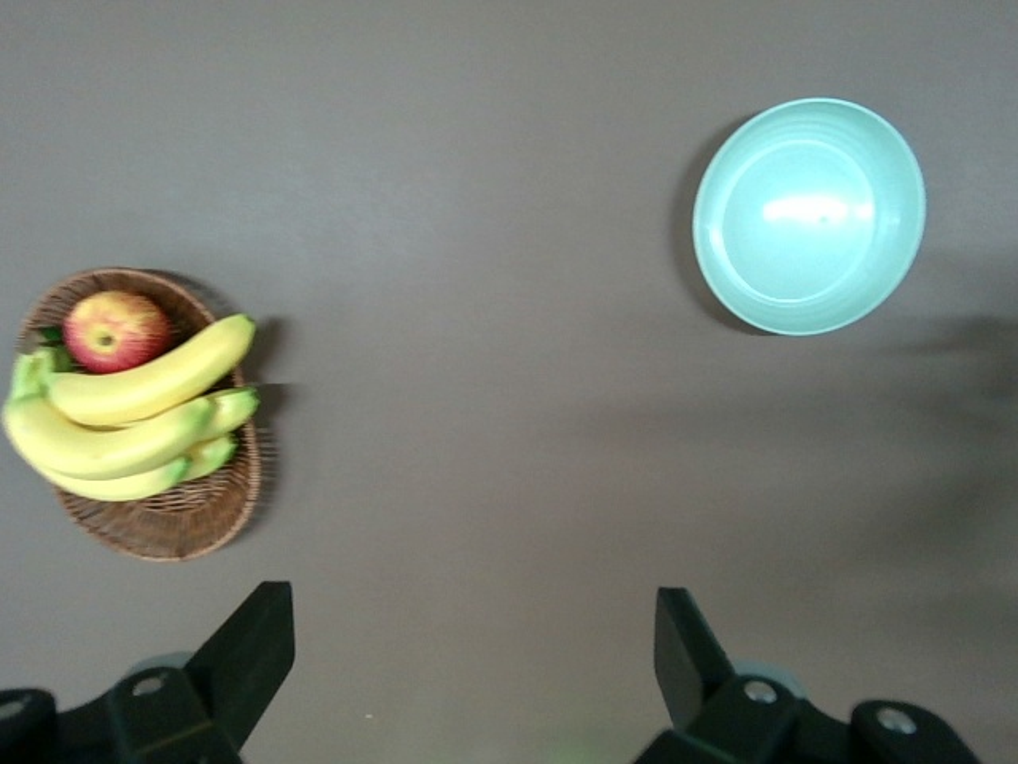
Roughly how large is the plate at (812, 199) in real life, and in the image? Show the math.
Actual size ≈ 19.7 cm
Edges: (809, 99), (809, 333)
Size in pixels = 333 − 99 = 234 px
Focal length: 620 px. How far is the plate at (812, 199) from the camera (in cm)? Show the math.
Depth = focal length × actual size / size in pixels = 620 × 19.7 / 234 = 52.2 cm
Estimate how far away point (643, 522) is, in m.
0.611
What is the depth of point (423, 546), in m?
0.617
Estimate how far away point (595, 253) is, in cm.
55.8
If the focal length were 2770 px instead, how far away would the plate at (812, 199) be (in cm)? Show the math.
Depth = focal length × actual size / size in pixels = 2770 × 19.7 / 234 = 233.2 cm
